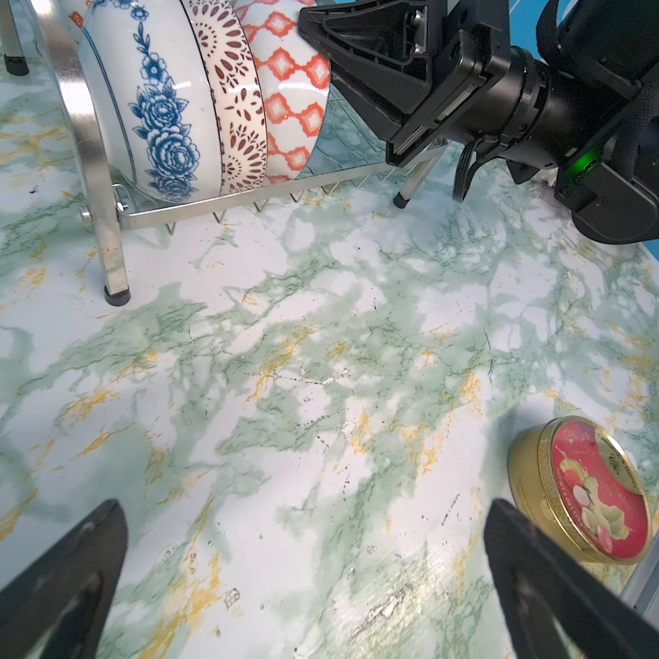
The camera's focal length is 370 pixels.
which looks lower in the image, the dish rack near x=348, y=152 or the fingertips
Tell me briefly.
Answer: The fingertips are lower in the image.
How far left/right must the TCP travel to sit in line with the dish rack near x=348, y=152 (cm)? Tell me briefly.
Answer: 6.1 cm right, roughly.
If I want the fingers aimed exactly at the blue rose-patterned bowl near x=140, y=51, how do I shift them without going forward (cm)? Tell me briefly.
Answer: 7.4 cm left and 11.1 cm up, then it's aligned.
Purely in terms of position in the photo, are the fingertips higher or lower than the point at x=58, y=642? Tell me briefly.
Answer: The fingertips are higher in the photo.
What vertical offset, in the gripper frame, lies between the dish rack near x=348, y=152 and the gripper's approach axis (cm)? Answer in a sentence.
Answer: Jog 4.6 cm up.
